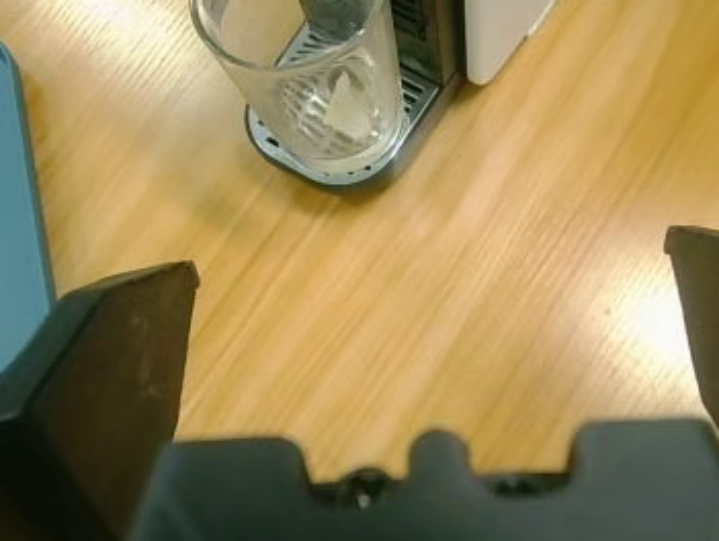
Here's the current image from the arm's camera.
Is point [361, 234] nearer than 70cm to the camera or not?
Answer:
yes
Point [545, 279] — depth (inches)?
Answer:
11.4in
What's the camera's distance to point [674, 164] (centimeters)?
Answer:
29.6cm
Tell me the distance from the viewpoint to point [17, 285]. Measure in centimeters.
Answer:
33.8cm
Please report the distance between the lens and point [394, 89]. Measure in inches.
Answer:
10.8in
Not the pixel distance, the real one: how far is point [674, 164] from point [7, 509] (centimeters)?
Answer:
30.9cm
